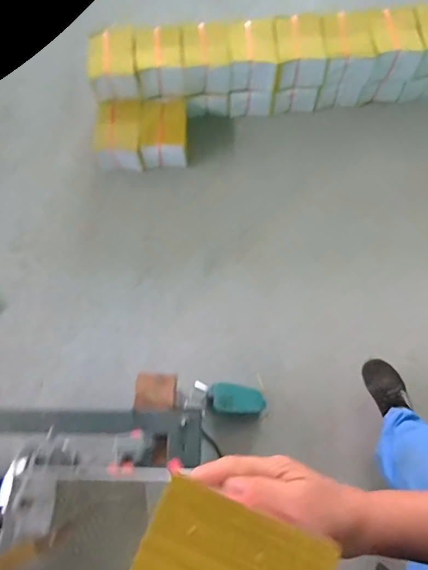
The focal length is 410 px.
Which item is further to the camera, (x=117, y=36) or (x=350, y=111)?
(x=350, y=111)

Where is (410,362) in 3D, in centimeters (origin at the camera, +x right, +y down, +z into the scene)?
(61.1, 24.0, 126.6)

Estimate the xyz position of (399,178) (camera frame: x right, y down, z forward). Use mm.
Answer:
(740, -424, 1626)

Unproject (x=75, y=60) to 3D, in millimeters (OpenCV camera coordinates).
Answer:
(-573, -927, 1684)

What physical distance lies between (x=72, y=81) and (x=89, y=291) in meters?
0.975

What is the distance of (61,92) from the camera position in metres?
1.690

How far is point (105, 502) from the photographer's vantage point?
17.68 inches

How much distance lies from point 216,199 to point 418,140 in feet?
2.723

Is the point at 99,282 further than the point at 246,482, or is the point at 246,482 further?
the point at 99,282

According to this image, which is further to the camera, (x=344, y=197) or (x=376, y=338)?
(x=344, y=197)

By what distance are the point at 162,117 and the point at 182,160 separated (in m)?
0.167

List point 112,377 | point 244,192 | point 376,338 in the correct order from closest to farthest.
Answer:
point 112,377 → point 376,338 → point 244,192

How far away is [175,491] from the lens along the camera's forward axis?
276 millimetres

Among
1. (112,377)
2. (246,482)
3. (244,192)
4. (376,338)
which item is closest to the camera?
(246,482)

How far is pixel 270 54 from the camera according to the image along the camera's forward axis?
4.478 ft

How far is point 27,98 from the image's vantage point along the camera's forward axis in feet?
5.431

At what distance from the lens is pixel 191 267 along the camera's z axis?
1.405m

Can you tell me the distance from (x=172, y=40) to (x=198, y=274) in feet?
2.572

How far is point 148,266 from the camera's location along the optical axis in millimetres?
1371

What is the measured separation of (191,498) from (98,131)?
1416 millimetres

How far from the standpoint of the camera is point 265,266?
1467mm

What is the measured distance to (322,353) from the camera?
54.53 inches

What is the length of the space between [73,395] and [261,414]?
0.568m
